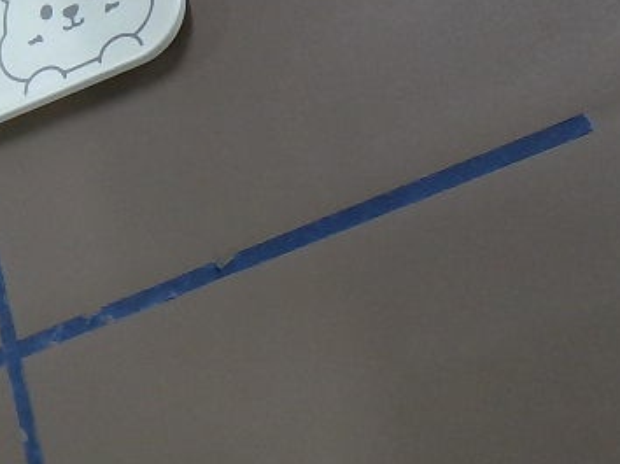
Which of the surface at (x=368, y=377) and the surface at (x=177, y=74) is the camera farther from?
the surface at (x=177, y=74)
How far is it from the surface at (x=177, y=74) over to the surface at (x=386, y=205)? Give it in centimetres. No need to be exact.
14cm
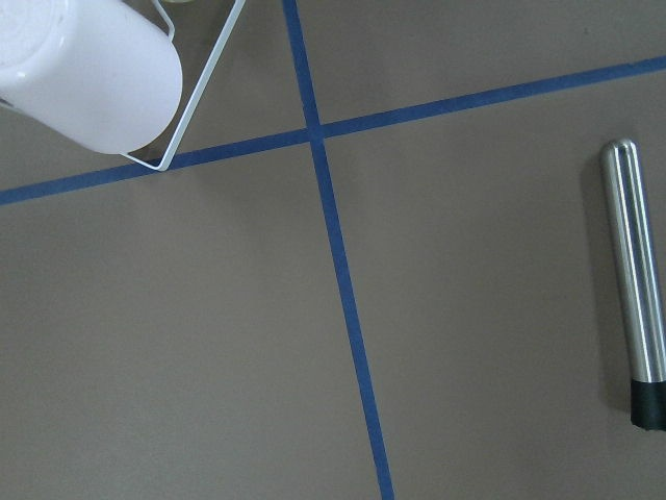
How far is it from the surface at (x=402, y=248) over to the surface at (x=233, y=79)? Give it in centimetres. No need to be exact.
17cm
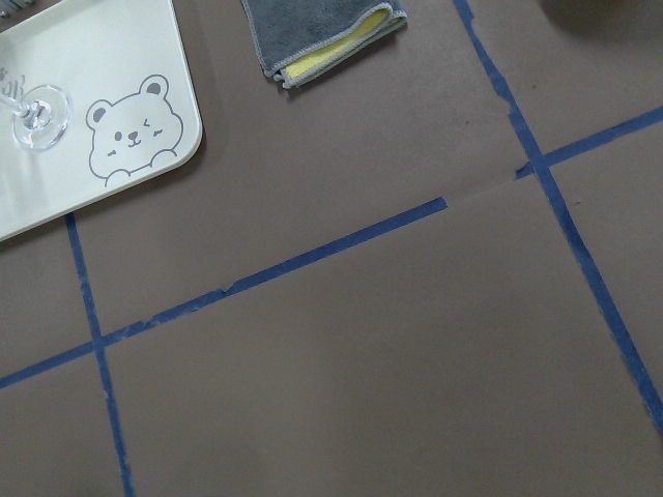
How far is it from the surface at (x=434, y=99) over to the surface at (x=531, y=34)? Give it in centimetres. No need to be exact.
9cm
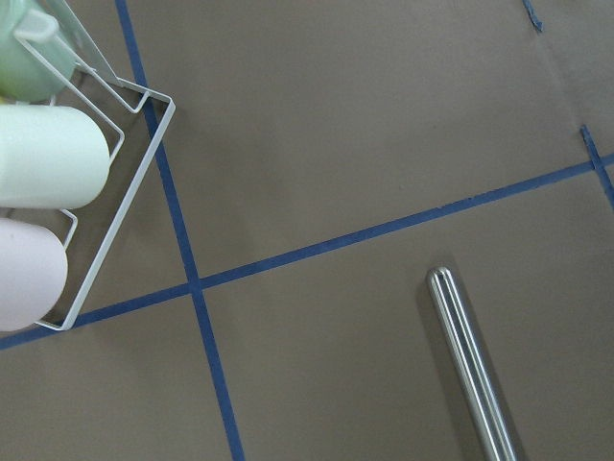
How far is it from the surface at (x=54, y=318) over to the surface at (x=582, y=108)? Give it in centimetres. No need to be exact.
53cm
